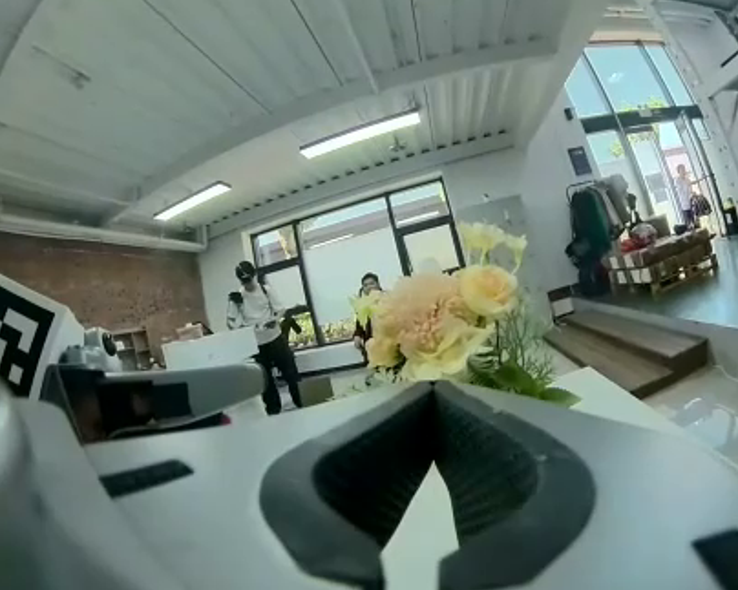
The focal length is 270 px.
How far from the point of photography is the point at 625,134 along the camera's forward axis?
9.003ft

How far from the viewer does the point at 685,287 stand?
150.9 cm

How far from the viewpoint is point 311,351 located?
4236 mm

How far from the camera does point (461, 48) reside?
5.324ft

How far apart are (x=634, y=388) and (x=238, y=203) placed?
16.630 ft

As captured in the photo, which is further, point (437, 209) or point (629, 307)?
point (437, 209)

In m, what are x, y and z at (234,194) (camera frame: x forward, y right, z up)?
(3.765, -1.981, 1.369)

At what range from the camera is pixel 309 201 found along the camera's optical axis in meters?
4.115

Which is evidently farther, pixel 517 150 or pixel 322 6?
pixel 517 150

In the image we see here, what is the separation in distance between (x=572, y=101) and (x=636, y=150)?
139.4cm

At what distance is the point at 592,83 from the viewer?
9.201 feet

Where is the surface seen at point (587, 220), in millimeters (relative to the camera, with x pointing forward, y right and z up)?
(2625, 2667, 869)

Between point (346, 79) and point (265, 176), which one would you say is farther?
point (265, 176)

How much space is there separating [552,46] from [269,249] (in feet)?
15.341

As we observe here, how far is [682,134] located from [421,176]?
16.237 feet

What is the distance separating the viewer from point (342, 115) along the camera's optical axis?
2.465m

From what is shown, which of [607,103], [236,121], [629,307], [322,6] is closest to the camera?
[322,6]

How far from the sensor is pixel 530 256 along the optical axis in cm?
292.2

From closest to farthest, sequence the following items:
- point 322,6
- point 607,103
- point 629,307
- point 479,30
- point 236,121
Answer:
point 322,6
point 479,30
point 629,307
point 236,121
point 607,103

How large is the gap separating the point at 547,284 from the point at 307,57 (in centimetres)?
358.2

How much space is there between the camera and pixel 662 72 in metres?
2.239

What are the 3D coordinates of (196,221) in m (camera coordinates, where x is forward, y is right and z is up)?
(4.418, -2.980, 1.131)

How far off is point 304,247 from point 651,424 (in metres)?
4.578
